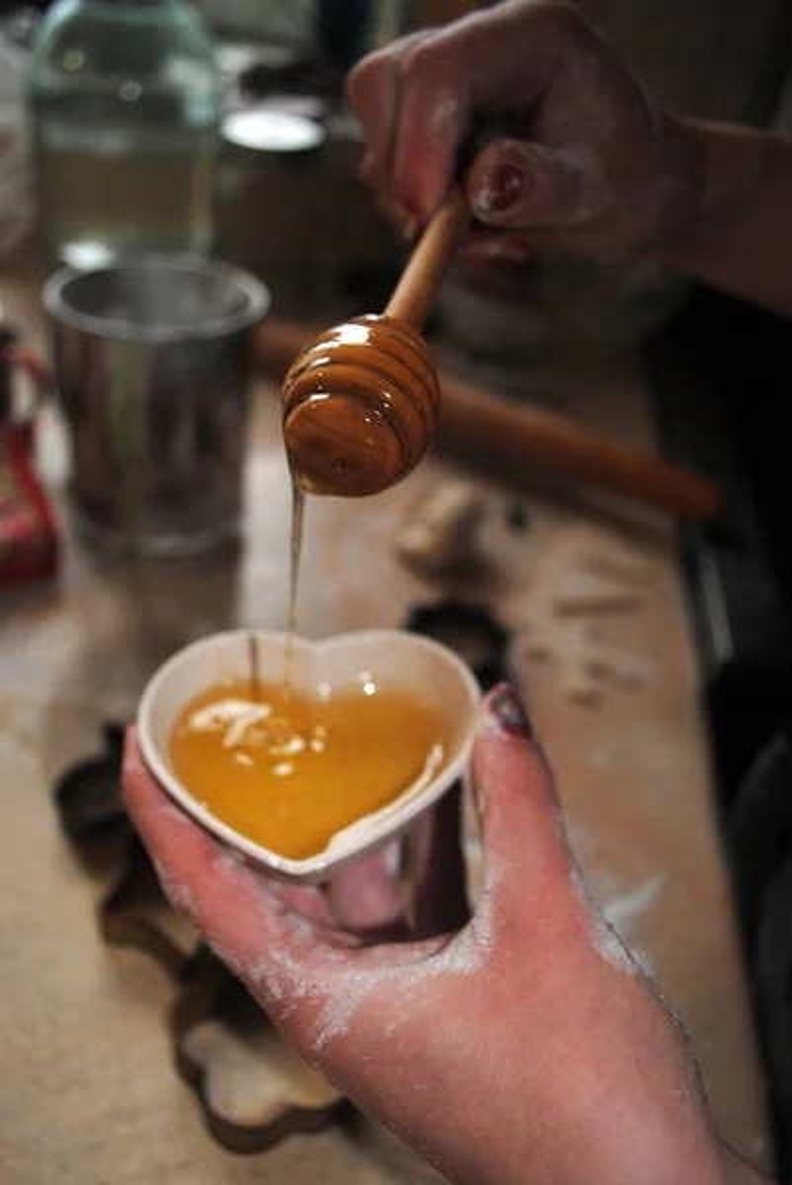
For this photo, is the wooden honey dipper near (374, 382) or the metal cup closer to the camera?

wooden honey dipper

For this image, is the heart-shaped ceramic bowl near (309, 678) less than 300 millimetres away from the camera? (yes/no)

No

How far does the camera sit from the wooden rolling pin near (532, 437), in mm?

743

